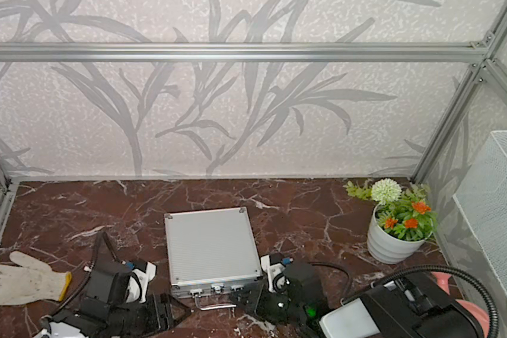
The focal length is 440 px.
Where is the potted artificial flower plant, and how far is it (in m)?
(403, 220), 0.938 m
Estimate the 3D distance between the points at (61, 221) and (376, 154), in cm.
88.4
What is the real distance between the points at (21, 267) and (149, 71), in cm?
55.3
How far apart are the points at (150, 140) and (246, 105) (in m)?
0.27
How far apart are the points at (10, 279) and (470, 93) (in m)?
1.17
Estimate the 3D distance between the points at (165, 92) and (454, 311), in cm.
77.4
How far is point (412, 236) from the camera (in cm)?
95.3
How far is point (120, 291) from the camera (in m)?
0.72
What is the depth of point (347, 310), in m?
0.68
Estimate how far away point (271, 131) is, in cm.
116.4
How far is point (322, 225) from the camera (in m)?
1.14
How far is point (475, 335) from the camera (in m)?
0.54
